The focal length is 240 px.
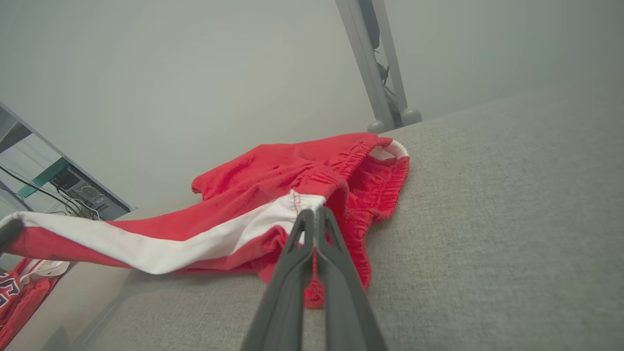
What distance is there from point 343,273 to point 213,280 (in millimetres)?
159

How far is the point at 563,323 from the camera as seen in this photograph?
0.283 ft

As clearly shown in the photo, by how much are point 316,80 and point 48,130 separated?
34.25 inches

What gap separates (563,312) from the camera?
0.088 metres

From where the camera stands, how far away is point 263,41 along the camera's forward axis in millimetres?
462

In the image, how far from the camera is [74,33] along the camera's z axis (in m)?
0.497

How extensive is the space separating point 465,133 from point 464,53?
13.29 inches

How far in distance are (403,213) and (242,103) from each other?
514 millimetres

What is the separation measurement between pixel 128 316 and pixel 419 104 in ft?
1.885

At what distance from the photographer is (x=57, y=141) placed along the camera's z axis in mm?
742

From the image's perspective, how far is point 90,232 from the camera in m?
0.187

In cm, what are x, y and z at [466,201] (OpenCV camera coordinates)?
(9.4, 0.3, 14.4)

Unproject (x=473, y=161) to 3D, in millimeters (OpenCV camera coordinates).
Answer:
(114, -24, 166)

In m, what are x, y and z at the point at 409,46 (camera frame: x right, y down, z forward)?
(0.178, -0.274, 0.430)

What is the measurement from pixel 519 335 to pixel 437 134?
162 mm

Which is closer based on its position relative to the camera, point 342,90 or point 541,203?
point 541,203

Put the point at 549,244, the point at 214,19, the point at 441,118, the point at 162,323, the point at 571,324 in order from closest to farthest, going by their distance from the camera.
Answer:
the point at 571,324, the point at 549,244, the point at 162,323, the point at 441,118, the point at 214,19

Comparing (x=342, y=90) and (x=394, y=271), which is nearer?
(x=394, y=271)

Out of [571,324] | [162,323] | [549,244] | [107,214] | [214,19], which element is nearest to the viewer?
[571,324]

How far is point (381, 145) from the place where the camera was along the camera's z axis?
180 mm

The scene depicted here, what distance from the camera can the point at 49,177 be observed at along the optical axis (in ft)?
3.570

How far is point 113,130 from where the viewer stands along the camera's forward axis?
677mm

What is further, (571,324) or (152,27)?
(152,27)
